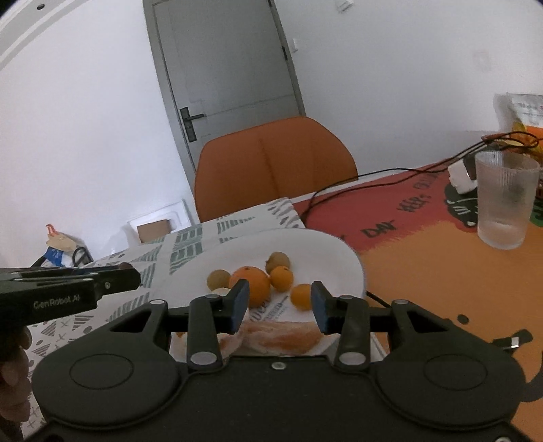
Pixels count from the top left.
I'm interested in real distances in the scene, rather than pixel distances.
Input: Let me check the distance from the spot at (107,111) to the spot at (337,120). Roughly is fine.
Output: Around 1.5 meters
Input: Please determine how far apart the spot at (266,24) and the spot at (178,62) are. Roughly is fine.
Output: Around 0.7 meters
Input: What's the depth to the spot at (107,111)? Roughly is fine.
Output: Around 1.3 meters
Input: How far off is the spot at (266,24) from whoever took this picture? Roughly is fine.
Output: Around 1.3 meters
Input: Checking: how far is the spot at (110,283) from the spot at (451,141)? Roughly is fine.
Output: Around 0.8 meters
